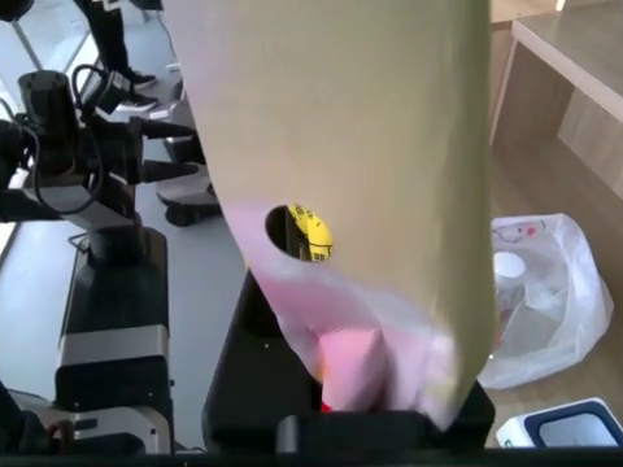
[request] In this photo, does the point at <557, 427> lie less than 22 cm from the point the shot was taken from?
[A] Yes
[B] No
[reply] B
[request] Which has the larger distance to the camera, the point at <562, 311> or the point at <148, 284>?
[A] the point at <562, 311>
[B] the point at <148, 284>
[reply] B
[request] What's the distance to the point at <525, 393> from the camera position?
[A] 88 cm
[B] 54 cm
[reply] B
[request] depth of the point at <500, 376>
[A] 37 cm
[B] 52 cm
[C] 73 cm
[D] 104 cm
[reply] B
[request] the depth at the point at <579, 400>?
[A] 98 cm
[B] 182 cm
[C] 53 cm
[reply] C
